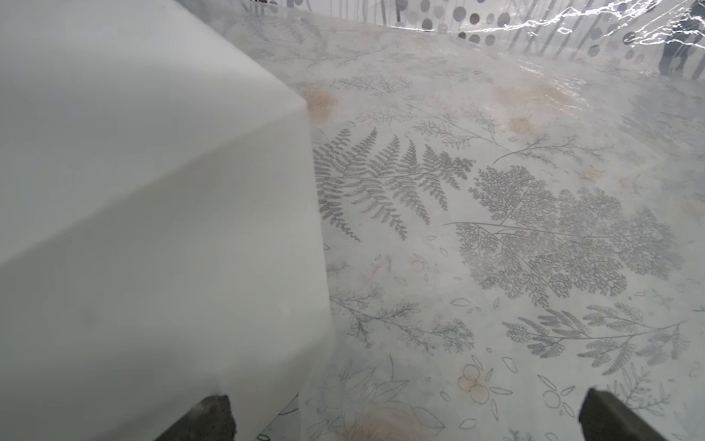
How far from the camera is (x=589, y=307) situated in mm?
201

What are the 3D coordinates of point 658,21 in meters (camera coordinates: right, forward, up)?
(0.325, 0.336, 0.198)

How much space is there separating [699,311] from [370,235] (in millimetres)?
204

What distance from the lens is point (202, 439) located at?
0.090 metres

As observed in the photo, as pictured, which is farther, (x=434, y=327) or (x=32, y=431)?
(x=434, y=327)

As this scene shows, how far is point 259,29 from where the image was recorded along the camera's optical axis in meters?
0.374

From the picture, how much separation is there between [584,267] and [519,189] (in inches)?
2.59

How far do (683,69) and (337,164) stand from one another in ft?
1.305

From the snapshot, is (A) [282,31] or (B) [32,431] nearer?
(B) [32,431]

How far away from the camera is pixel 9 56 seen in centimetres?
8.8

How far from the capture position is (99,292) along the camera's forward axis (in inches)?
2.83

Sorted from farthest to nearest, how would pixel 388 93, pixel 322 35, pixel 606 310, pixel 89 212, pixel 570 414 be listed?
1. pixel 322 35
2. pixel 388 93
3. pixel 606 310
4. pixel 570 414
5. pixel 89 212

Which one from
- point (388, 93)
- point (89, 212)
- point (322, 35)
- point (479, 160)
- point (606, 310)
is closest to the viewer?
point (89, 212)

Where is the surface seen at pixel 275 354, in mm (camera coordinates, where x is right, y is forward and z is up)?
(-25, 133, -43)

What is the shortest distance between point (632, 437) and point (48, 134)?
12.8cm

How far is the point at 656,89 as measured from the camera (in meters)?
0.323

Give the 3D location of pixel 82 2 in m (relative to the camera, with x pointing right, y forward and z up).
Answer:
(-0.070, 0.102, 0.054)

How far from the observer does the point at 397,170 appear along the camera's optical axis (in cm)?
26.0

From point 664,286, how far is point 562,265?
0.065 m

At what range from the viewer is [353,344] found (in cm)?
19.3

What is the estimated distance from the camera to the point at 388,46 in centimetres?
35.8

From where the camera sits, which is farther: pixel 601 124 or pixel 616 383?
pixel 601 124

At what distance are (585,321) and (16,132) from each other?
0.789ft
